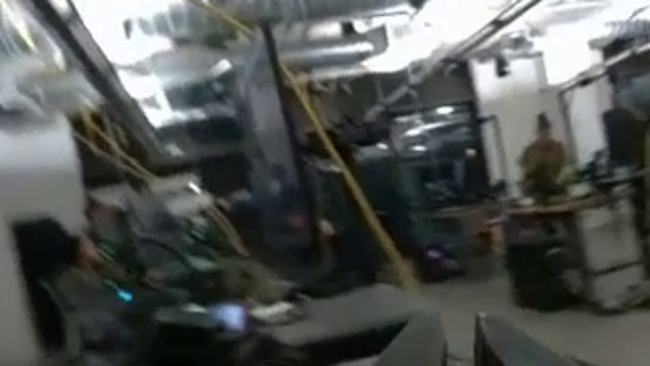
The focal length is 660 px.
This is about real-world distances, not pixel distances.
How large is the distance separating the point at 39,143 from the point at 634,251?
4.397 meters

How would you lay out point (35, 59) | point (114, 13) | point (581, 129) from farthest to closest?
point (581, 129)
point (35, 59)
point (114, 13)

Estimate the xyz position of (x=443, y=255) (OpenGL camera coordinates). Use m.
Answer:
(1.020, -0.616, -5.529)

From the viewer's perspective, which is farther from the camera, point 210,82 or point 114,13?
point 210,82

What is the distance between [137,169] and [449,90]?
255.8cm

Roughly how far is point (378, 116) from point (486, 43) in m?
1.093

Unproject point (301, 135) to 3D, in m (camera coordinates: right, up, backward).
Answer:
(-0.038, 0.085, -1.224)

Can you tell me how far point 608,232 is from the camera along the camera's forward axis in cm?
480.5

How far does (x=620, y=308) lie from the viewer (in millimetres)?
4461

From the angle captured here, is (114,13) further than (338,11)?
No

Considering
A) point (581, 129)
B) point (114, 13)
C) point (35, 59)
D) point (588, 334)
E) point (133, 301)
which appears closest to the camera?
point (133, 301)

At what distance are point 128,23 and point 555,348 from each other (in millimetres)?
3455

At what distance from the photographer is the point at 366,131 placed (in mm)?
5604

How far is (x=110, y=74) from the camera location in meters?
4.642

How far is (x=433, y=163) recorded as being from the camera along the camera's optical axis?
5.548m

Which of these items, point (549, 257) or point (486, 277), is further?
point (486, 277)

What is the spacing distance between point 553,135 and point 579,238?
3.261 feet

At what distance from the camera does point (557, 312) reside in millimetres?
4799

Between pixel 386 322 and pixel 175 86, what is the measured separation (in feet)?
13.793

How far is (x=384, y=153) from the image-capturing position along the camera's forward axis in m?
5.587

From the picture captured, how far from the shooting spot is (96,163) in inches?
196.98

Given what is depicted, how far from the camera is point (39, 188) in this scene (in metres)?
4.892

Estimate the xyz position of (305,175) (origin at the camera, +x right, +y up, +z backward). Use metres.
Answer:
(-0.032, 0.012, -1.254)
